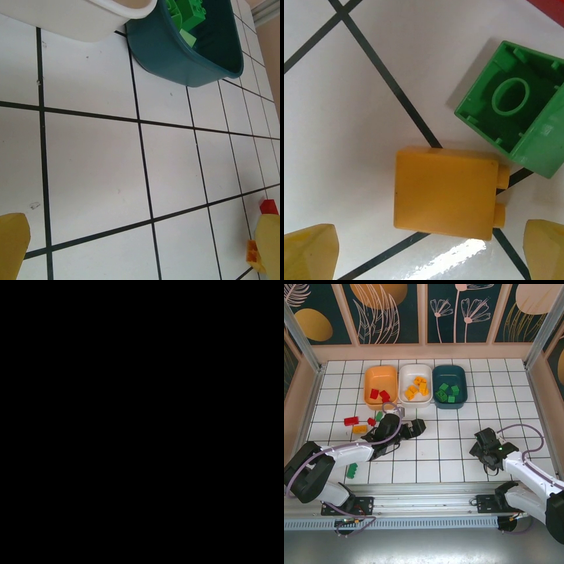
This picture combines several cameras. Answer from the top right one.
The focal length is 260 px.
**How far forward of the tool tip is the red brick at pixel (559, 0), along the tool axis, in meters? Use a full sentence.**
Moving straight along its axis, the tool tip reaches the level of the red brick at pixel (559, 0) after 0.03 metres.

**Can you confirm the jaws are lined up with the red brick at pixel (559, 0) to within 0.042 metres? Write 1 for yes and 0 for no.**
0

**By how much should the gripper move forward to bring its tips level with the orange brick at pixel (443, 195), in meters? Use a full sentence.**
In the gripper's forward direction, the gap from the tips to the orange brick at pixel (443, 195) measures 0.01 metres.

